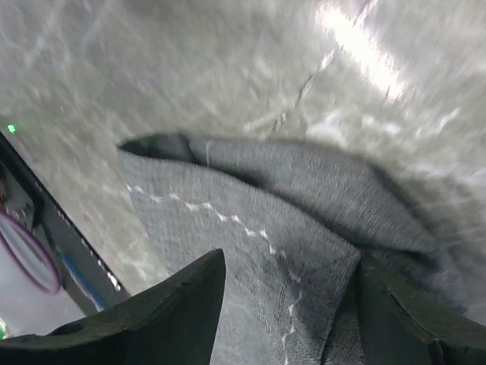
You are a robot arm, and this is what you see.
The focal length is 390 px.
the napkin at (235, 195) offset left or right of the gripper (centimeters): left by 3
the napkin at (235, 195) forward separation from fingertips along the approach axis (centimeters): 5
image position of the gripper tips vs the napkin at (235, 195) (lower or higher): lower
